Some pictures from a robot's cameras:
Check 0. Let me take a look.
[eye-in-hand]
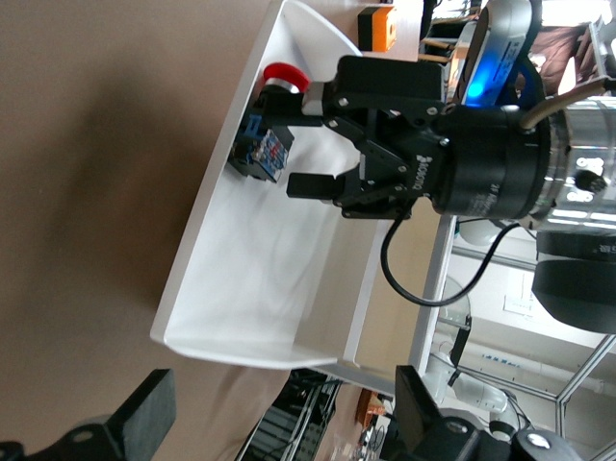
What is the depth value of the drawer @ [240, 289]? approximately 0.310 m
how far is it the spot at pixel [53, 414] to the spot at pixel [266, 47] approximately 0.366 m
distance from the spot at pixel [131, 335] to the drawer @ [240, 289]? approximately 0.178 m
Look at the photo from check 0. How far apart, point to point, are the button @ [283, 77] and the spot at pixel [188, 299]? approximately 0.166 m
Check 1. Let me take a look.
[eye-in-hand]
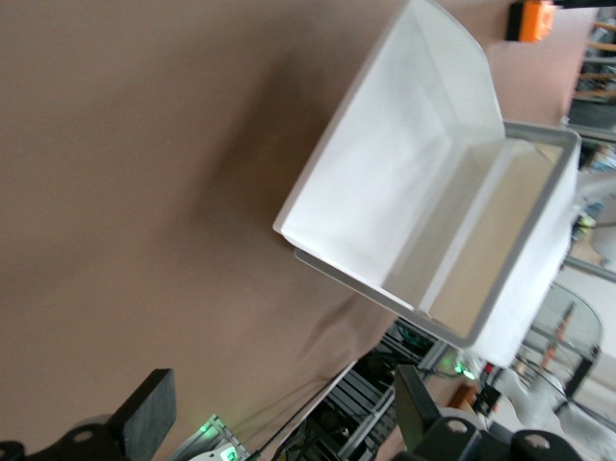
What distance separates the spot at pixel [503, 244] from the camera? approximately 0.440 m
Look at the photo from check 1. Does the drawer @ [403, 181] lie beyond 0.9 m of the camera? no
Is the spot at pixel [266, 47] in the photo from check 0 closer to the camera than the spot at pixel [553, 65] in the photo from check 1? yes
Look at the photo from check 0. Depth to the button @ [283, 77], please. approximately 0.259 m
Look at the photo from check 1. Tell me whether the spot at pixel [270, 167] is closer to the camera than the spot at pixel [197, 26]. no
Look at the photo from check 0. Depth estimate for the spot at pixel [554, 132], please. approximately 0.217 m
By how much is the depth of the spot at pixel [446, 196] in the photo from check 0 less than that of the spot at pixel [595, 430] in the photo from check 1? 1.140 m
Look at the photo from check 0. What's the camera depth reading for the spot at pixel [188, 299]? approximately 0.252 m
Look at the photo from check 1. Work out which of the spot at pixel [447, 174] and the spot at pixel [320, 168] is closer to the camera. the spot at pixel [320, 168]
